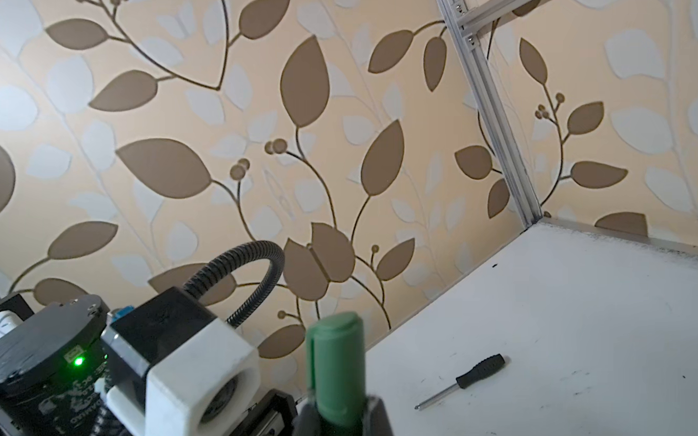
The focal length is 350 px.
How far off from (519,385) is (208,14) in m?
0.728

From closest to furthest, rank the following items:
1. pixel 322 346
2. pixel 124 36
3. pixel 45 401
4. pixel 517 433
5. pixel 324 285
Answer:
1. pixel 322 346
2. pixel 45 401
3. pixel 517 433
4. pixel 124 36
5. pixel 324 285

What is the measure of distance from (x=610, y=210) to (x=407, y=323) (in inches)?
16.42

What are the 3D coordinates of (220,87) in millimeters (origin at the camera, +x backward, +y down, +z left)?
(-626, -219, 230)

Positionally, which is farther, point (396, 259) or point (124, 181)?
point (396, 259)

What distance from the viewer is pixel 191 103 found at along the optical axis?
0.616 m

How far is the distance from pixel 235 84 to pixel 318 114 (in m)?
0.158

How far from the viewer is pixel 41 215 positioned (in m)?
0.577

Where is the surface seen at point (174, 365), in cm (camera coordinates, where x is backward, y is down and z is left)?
(-11.2, 4.4, 5.6)

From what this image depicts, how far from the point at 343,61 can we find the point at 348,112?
90 mm

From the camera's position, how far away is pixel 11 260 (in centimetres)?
57.5

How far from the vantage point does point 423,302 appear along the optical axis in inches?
31.96

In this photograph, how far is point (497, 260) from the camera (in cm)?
73.6

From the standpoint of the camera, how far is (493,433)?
1.458ft

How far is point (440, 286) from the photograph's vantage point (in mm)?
818

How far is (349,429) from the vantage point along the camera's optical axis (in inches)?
3.37

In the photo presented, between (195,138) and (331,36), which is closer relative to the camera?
(195,138)

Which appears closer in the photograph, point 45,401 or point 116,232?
point 45,401

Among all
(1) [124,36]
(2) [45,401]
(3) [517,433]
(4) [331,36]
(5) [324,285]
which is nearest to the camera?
(2) [45,401]

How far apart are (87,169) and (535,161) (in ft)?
2.800

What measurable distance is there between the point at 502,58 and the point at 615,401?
0.560 m

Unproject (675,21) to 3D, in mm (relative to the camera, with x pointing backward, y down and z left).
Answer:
(-431, -220, -387)

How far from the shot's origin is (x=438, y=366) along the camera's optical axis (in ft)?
1.891
